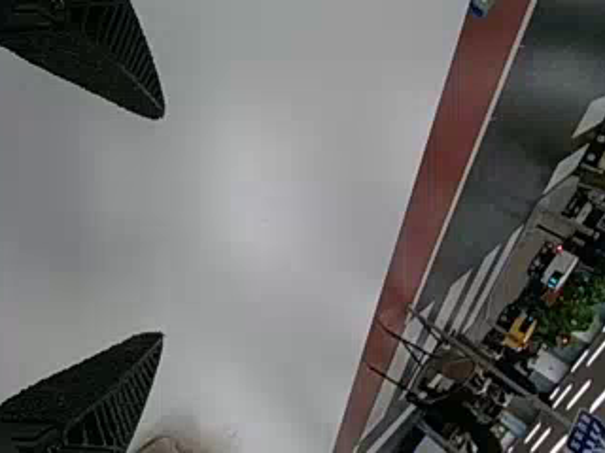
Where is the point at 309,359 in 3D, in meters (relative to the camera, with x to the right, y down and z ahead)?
(0.011, 0.195, 0.599)

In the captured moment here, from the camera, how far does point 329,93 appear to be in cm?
34.4

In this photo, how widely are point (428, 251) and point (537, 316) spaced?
300.20 inches

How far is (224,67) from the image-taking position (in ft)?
0.862

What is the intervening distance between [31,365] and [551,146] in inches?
223.44

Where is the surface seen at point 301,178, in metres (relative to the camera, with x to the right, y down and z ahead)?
(0.000, -0.044, 0.374)

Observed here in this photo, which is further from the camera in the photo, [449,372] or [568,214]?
[568,214]

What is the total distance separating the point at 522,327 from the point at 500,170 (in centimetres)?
568.6

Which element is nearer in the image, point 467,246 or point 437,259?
point 437,259

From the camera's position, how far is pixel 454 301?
5061 mm

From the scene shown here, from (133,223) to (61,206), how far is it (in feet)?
0.152

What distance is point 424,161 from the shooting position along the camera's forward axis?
2.533 metres

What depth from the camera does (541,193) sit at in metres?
5.893

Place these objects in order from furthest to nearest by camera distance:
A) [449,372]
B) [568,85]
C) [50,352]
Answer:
[568,85] → [449,372] → [50,352]

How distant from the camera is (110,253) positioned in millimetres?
274

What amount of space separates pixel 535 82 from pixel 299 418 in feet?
11.836

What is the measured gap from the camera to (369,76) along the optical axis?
1.216 ft

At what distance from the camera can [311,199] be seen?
1.320 ft

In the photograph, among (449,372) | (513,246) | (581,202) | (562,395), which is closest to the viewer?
(449,372)

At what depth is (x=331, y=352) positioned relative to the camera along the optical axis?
25.47 inches

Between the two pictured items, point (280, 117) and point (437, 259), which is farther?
point (437, 259)

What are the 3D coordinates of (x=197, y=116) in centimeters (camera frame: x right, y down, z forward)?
(-6.7, -7.1, 26.8)

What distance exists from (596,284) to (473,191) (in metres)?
7.650
